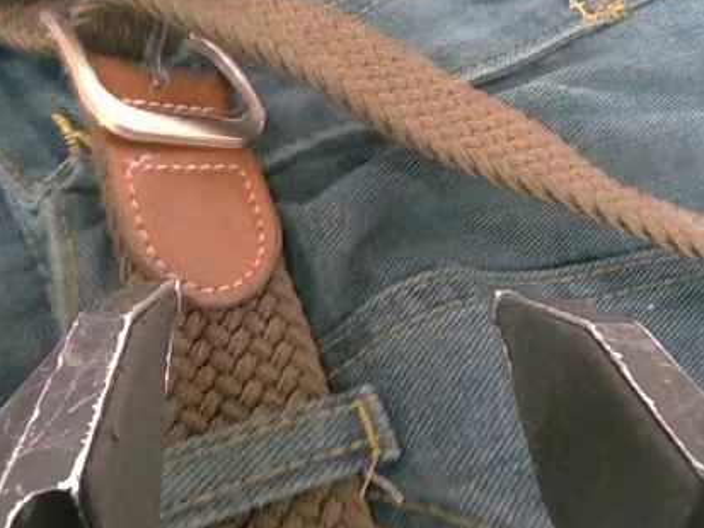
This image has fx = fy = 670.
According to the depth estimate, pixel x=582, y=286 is 16 centimeters from the camera.
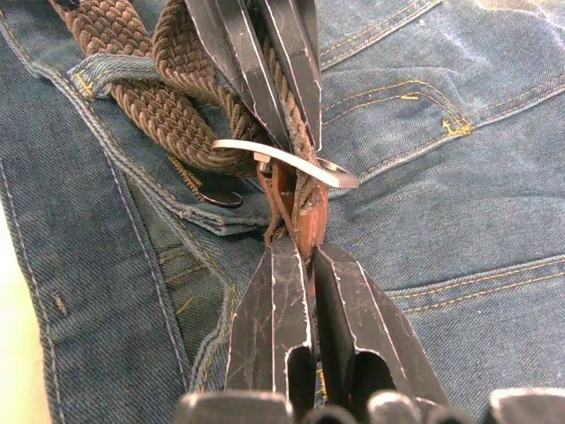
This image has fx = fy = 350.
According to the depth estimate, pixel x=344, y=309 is 7 centimeters from the camera.
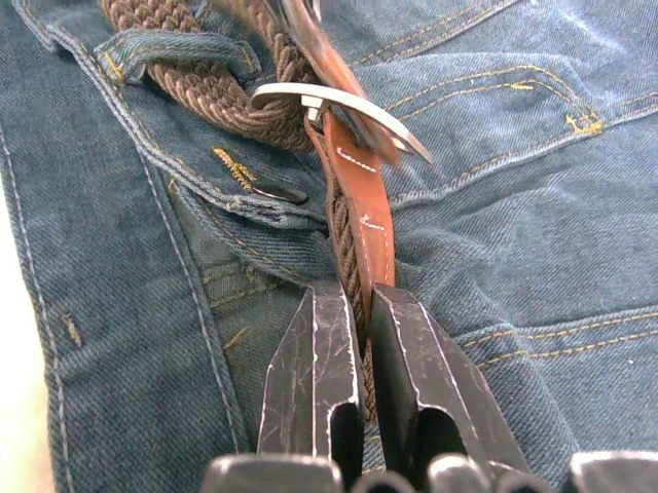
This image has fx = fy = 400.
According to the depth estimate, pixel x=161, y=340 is 10 centimeters from the camera.
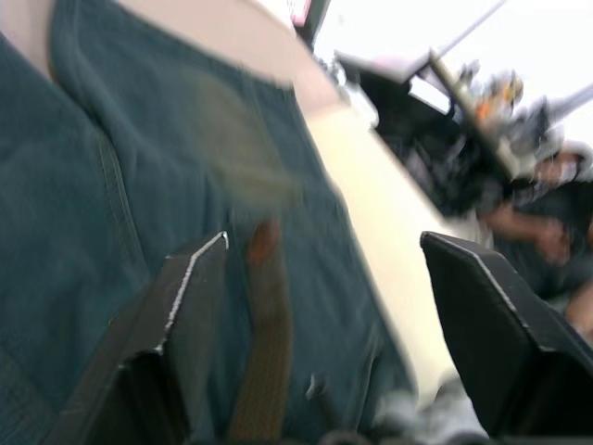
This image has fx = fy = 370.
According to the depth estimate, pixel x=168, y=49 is 38 centimeters from the camera.
